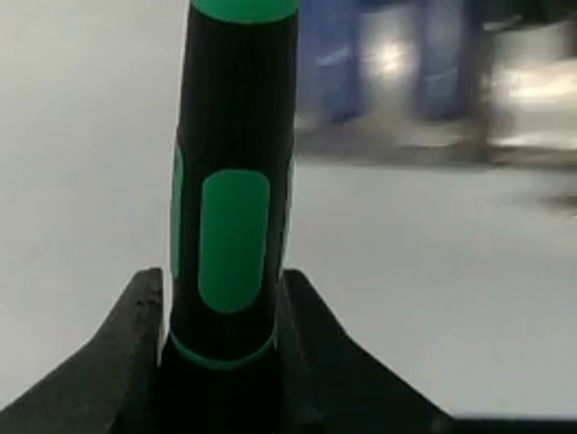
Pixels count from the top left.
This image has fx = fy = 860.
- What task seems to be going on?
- The gripper seems to be picking up or moving a tool with a green-and-black handle.
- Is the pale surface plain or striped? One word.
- Plain
- I'd like the distance from the camera to the green-and-black screwdriver at column 227, row 217. No need to be exact. Don't use digits.
- ten centimetres
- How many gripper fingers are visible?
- Two gripper fingers are visible.
- camera to pixel column 551, row 376 distance pls
No need to be exact. Don't use digits.
- twenty-nine centimetres
